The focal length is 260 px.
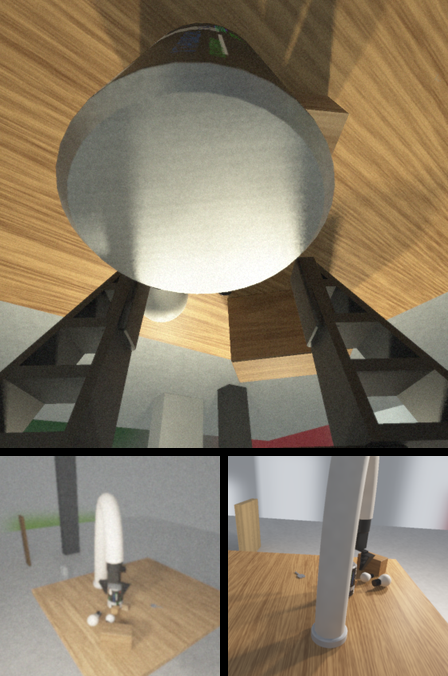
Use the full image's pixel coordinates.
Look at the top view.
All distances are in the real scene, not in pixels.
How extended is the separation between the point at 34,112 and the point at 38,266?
0.506 ft

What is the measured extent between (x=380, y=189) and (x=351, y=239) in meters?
0.056

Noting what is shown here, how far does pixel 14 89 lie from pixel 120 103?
145 millimetres

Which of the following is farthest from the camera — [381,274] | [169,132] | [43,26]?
[381,274]

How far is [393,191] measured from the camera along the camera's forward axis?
20.2 centimetres

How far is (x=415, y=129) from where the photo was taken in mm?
169

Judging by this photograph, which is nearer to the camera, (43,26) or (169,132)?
(169,132)

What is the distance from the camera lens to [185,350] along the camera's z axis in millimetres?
2067

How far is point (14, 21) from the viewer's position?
124 millimetres

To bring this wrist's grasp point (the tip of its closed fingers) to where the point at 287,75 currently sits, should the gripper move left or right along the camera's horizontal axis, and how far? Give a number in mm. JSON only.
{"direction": "right", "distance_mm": 37}

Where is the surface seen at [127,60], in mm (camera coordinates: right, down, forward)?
(-51, -87, 136)

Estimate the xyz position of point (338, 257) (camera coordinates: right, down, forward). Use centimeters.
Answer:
(11.3, 3.3, 25.2)

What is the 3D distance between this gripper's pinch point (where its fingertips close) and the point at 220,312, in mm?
215

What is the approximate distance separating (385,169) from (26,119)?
242 mm

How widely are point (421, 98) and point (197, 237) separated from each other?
173mm

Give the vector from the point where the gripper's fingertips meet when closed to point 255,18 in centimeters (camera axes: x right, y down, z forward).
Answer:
(1.7, -12.3, 1.2)

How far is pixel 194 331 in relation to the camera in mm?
340

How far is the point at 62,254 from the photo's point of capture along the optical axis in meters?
0.233

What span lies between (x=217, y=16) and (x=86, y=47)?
69mm

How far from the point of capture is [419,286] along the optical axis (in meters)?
0.293

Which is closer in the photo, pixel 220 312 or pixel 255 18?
pixel 255 18

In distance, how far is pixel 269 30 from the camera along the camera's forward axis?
131 millimetres

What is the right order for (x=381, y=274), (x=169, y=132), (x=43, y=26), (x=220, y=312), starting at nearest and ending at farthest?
(x=169, y=132) → (x=43, y=26) → (x=381, y=274) → (x=220, y=312)

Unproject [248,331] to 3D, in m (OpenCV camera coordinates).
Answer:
(0.025, 0.108, 0.258)

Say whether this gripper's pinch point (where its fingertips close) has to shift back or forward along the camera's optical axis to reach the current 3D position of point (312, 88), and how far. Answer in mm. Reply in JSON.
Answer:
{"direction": "forward", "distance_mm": 34}

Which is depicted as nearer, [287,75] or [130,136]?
[130,136]

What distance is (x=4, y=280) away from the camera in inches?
9.96
